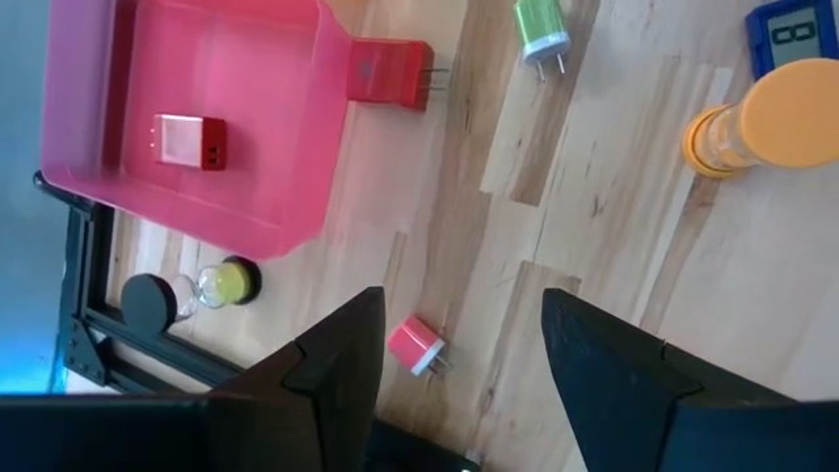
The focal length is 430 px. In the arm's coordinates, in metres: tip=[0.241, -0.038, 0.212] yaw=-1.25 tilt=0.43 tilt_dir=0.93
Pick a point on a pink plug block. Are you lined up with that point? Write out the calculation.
Pink plug block: at (418, 344)
Where the gripper would land: (511, 266)
Error right in the image ≈ -0.067 m
Error up in the image ≈ -0.058 m
Image right, in the arm's axes = (cos(yaw), sin(yaw)) = (cos(-1.25), sin(-1.25)) = (0.315, -0.949)
Image up, in the arm's axes = (-sin(yaw), cos(yaw)) = (0.949, 0.315)
Move = error right × image right + error up × image up = -0.067 × (0.315, -0.949) + (-0.058) × (0.949, 0.315) = (-0.076, 0.045) m
Goal = tip + move = (0.241, -0.038) + (-0.076, 0.045) = (0.165, 0.007) m
Distance to move = √((-0.076)² + 0.045²) = 0.088 m
Lined up (within 0.02 m)? 0.088 ≥ 0.02, so no
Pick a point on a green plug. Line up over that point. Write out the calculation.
Green plug: at (538, 25)
Where the gripper would land: (511, 266)
Error right in the image ≈ 0.021 m
Error up in the image ≈ 0.152 m
Image right, in the arm's axes = (cos(yaw), sin(yaw)) = (cos(-1.25), sin(-1.25)) = (0.315, -0.949)
Image up, in the arm's axes = (-sin(yaw), cos(yaw)) = (0.949, 0.315)
Move = error right × image right + error up × image up = 0.021 × (0.315, -0.949) + 0.152 × (0.949, 0.315) = (0.151, 0.028) m
Goal = tip + move = (0.241, -0.038) + (0.151, 0.028) = (0.392, -0.010) m
Distance to move = √(0.151² + 0.028²) = 0.154 m
Lined up already (within 0.02 m)? 0.154 ≥ 0.02, so no
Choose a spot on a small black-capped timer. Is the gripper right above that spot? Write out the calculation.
Small black-capped timer: at (195, 289)
Where the gripper would land: (511, 266)
Error right in the image ≈ -0.243 m
Error up in the image ≈ -0.018 m
Image right, in the arm's axes = (cos(yaw), sin(yaw)) = (cos(-1.25), sin(-1.25)) = (0.315, -0.949)
Image up, in the arm's axes = (-sin(yaw), cos(yaw)) = (0.949, 0.315)
Move = error right × image right + error up × image up = -0.243 × (0.315, -0.949) + (-0.018) × (0.949, 0.315) = (-0.094, 0.225) m
Goal = tip + move = (0.241, -0.038) + (-0.094, 0.225) = (0.147, 0.187) m
Distance to move = √((-0.094)² + 0.225²) = 0.244 m
Lined up (within 0.02 m)? 0.244 ≥ 0.02, so no
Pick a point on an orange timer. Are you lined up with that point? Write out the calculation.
Orange timer: at (767, 118)
Where the gripper would land: (511, 266)
Error right in the image ≈ 0.113 m
Error up in the image ≈ 0.069 m
Image right, in the arm's axes = (cos(yaw), sin(yaw)) = (cos(-1.25), sin(-1.25)) = (0.315, -0.949)
Image up, in the arm's axes = (-sin(yaw), cos(yaw)) = (0.949, 0.315)
Move = error right × image right + error up × image up = 0.113 × (0.315, -0.949) + 0.069 × (0.949, 0.315) = (0.101, -0.086) m
Goal = tip + move = (0.241, -0.038) + (0.101, -0.086) = (0.342, -0.124) m
Distance to move = √(0.101² + (-0.086)²) = 0.133 m
Lined up (within 0.02 m)? 0.133 ≥ 0.02, so no
